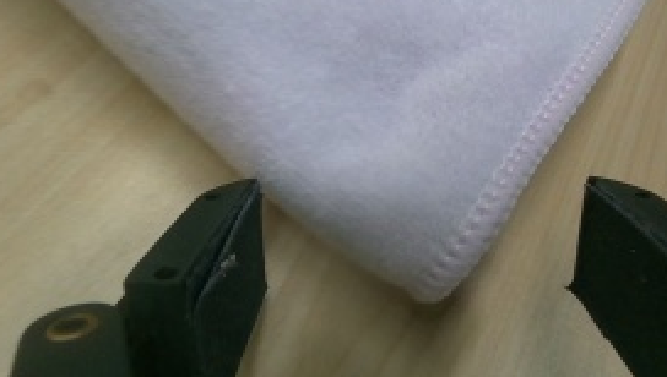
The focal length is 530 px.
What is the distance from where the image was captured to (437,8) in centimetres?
11.3

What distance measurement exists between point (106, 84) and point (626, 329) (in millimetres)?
114

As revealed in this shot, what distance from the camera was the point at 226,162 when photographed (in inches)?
4.14

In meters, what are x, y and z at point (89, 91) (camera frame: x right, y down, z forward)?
(-0.053, -0.021, 0.120)

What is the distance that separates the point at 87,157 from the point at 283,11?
0.052m

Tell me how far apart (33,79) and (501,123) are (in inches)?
3.90

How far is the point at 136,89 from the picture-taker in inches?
4.78

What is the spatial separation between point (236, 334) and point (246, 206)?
1.9 cm

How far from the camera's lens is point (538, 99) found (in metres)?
0.107

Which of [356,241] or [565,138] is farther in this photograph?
[565,138]

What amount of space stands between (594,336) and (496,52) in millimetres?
71

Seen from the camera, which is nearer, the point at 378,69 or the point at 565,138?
the point at 378,69

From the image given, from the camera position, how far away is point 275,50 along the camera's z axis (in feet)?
0.320

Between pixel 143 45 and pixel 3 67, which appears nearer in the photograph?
pixel 143 45

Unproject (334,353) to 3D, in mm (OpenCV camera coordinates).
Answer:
(0, 34, 109)

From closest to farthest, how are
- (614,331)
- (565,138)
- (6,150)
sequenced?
(614,331), (6,150), (565,138)

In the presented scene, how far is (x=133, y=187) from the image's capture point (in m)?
0.113

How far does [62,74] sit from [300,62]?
0.189ft

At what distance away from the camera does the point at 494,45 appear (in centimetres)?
11.2

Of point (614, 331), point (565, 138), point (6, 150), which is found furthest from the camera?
point (565, 138)

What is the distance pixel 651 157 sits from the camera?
0.490 feet

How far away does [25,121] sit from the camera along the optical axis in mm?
114

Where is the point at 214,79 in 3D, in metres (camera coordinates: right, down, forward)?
(-0.021, -0.019, 0.096)
